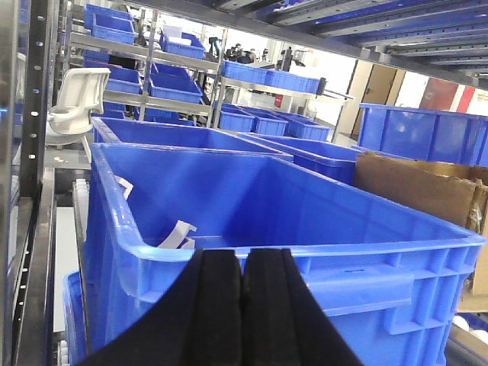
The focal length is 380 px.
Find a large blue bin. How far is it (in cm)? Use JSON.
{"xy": [136, 133], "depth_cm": 101.9}
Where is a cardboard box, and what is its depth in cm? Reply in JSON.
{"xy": [447, 191], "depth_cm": 59.7}
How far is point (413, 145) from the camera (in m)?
1.063
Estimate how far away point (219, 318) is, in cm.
8.3
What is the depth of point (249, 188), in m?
0.712
